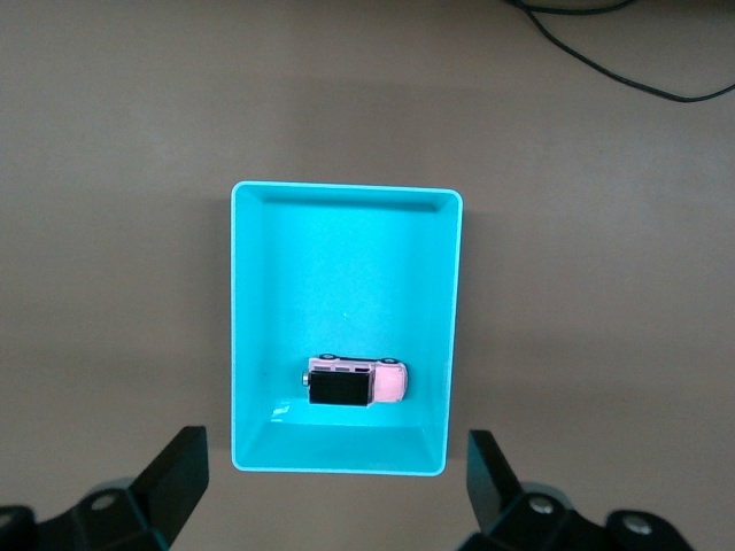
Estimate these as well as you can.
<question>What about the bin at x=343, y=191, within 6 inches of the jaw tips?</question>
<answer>no</answer>
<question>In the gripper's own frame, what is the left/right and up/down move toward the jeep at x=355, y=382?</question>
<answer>left 0.1 inches, down 4.3 inches</answer>
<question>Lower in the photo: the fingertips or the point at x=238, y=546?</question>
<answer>the point at x=238, y=546</answer>
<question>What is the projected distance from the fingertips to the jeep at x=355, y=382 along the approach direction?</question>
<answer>14.3 inches</answer>
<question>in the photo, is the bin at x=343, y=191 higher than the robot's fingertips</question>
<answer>yes</answer>
